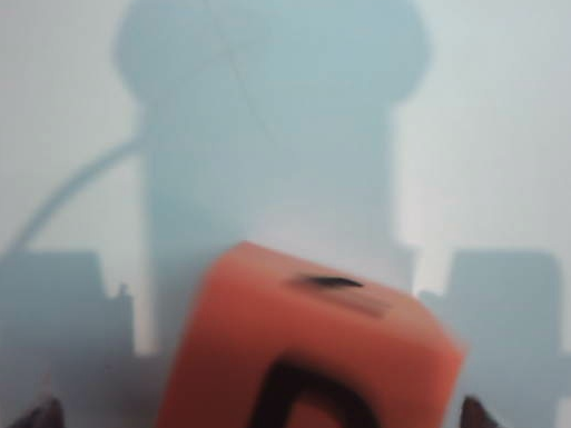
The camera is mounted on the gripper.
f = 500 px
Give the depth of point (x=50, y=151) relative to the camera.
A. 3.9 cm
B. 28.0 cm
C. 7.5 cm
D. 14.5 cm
D. 14.5 cm

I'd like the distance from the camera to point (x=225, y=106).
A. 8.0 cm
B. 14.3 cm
B. 14.3 cm

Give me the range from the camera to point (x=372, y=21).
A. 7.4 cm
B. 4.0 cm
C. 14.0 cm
C. 14.0 cm

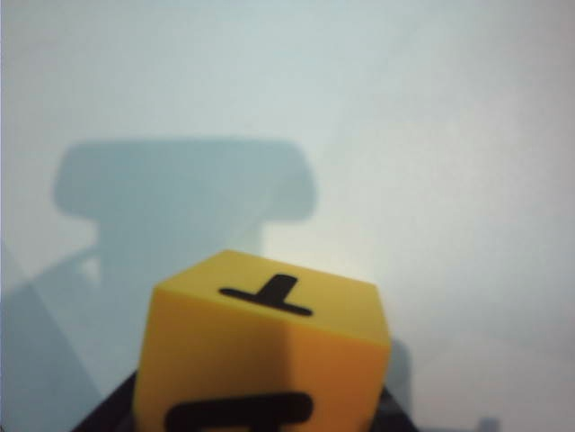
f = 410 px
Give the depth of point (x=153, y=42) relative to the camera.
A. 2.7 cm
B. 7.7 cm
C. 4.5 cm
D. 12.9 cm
D. 12.9 cm

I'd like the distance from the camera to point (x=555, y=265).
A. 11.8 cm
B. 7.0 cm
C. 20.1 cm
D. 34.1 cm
A. 11.8 cm

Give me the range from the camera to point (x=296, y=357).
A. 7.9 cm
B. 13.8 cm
A. 7.9 cm

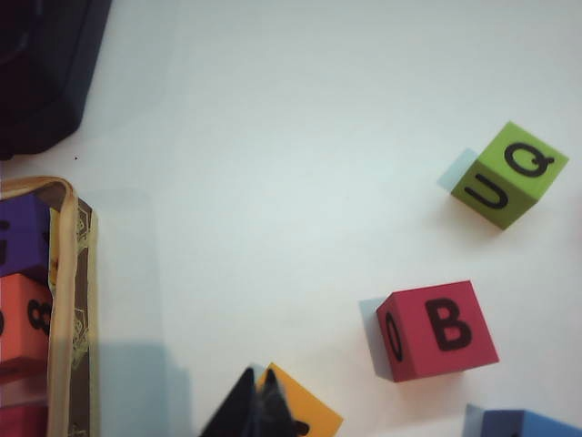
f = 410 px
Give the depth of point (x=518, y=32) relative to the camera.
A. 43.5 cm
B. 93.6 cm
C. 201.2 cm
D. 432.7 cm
A. 43.5 cm

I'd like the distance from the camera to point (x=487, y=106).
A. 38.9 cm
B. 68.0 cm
A. 38.9 cm

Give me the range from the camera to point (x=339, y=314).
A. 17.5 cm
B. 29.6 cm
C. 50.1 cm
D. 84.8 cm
B. 29.6 cm

